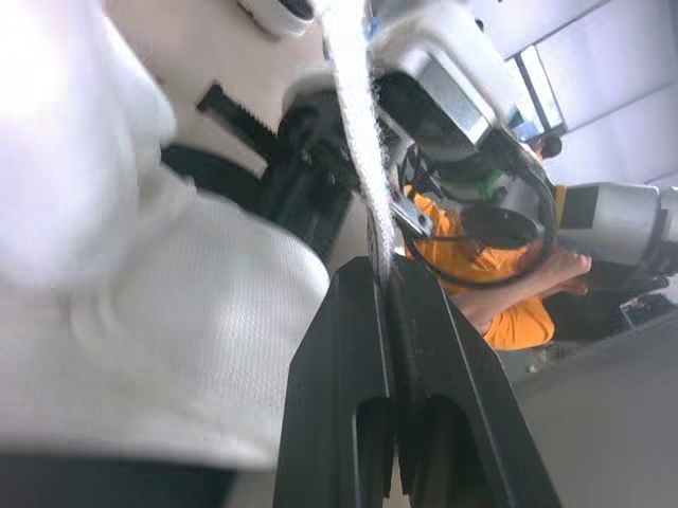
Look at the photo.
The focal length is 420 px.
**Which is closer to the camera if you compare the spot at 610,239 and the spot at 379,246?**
The spot at 379,246.

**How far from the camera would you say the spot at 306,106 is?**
It's roughly 7.0 in from the lens.

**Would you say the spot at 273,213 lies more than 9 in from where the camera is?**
no

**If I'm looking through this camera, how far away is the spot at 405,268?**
The spot at 405,268 sits about 3.2 in away.

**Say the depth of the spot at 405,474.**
Looks like 2.6 in.

